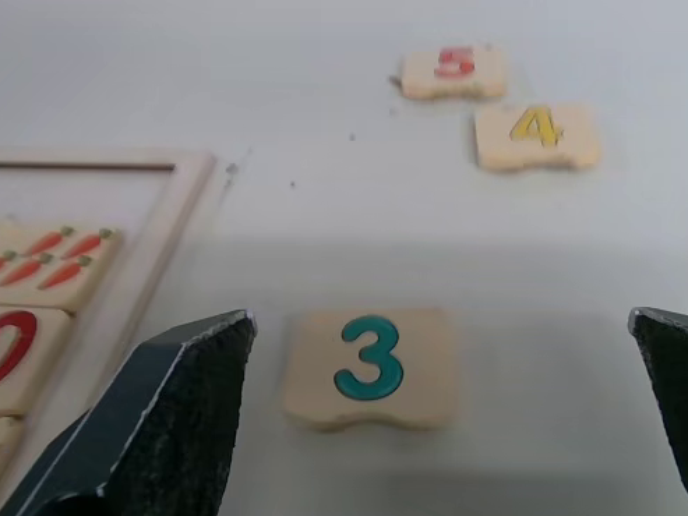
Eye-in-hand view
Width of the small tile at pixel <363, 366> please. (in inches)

1.5

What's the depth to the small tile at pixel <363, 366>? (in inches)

4.7

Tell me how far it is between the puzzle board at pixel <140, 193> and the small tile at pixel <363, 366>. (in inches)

3.6

